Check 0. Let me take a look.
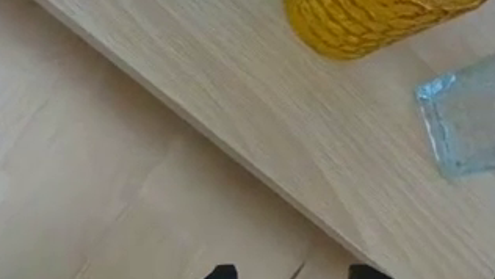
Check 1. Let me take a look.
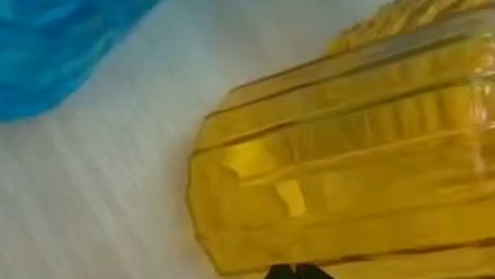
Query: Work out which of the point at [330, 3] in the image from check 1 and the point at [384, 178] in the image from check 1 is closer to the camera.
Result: The point at [384, 178] in the image from check 1 is in front.
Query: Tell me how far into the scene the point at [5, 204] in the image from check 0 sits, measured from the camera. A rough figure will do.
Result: Close to 9 inches.
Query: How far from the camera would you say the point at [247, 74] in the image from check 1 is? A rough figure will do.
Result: 7 inches.
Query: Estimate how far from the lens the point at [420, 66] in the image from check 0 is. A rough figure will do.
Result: Roughly 11 inches from the viewpoint.
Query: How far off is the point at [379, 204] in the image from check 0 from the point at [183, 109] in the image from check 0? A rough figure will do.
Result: approx 4 inches
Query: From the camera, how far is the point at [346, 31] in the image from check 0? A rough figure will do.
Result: Roughly 9 inches from the viewpoint.
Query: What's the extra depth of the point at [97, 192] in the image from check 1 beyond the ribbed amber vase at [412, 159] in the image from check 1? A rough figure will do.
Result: 1 inch, approximately.
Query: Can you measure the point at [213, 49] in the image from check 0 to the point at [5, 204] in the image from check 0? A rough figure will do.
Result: Approximately 5 inches.
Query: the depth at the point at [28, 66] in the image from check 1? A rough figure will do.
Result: 4 inches from the camera.
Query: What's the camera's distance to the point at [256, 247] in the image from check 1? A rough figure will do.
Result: Estimated at 5 inches.
